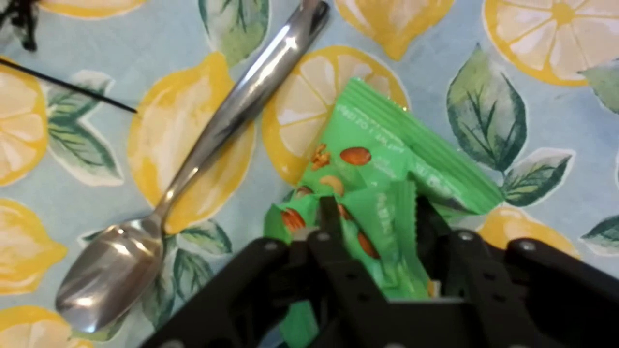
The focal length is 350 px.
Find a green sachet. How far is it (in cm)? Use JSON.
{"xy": [382, 232], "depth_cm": 14.8}
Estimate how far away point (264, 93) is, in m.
0.18
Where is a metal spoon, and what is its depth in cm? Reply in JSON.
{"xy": [203, 154], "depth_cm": 17.7}
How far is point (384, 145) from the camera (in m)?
0.16
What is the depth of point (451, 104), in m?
0.18
